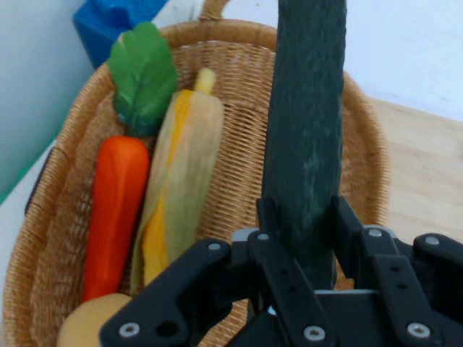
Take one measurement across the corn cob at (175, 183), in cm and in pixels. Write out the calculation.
Actual span ≈ 5.2 cm
Endpoints: (150, 176), (208, 192)
Span in pixels = √((208 − 150)² + (192 − 176)²) = 60 px
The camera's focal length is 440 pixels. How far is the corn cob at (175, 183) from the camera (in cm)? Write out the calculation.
Depth = focal length × actual span ÷ span in pixels = 440 × 5.2 ÷ 60 = 38.1 cm
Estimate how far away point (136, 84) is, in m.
0.388
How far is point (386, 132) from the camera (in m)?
0.456
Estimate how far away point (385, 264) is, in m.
0.120
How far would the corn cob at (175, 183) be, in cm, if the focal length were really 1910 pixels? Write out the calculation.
Depth = focal length × actual span ÷ span in pixels = 1910 × 5.2 ÷ 60 = 165.5 cm
